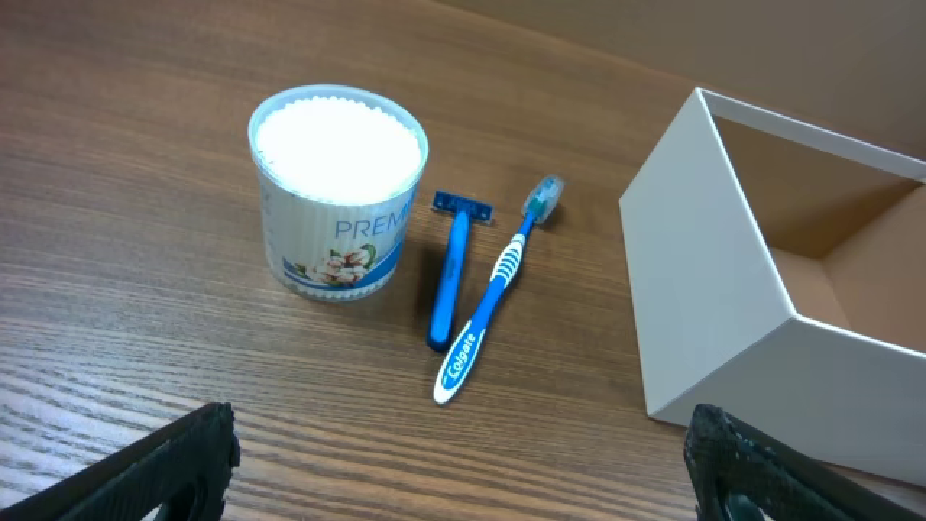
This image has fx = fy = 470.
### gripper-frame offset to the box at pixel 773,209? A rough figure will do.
0.24 m right, 0.05 m down and 0.27 m forward

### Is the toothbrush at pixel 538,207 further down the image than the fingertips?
nope

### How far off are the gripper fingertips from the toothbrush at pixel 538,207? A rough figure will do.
around 0.24 m

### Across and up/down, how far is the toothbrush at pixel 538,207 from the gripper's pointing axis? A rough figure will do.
0.05 m right and 0.04 m down

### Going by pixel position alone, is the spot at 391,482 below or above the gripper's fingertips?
below

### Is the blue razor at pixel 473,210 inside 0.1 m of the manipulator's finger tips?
nope

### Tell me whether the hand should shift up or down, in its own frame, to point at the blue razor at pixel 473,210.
down

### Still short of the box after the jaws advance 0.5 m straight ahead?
nope

